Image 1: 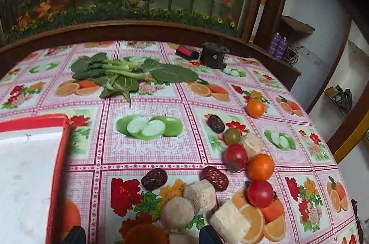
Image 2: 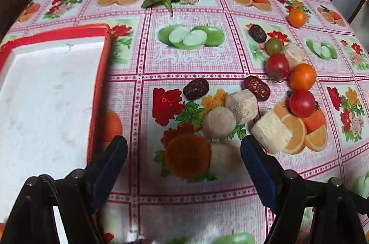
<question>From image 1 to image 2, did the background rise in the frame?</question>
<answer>Yes</answer>
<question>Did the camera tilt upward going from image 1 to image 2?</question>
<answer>No</answer>
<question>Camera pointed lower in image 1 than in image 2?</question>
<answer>No</answer>
